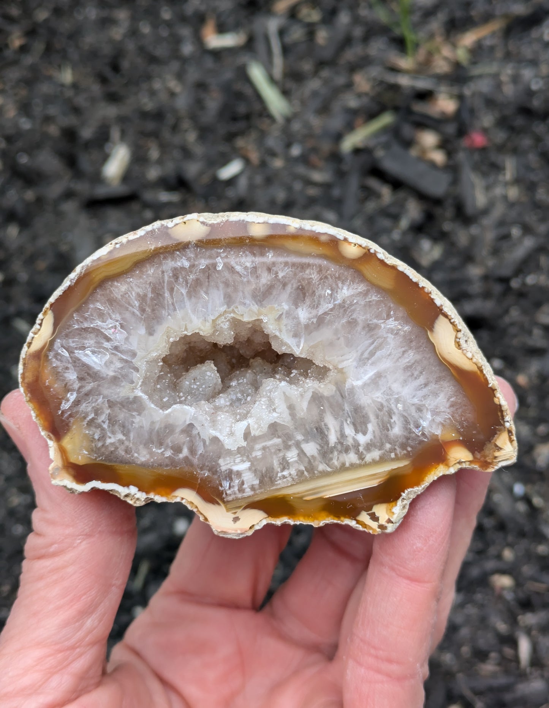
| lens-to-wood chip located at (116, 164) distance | 51.1 centimeters |
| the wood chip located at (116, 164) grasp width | 1.2 centimeters |
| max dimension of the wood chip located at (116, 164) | 2.4 centimeters |
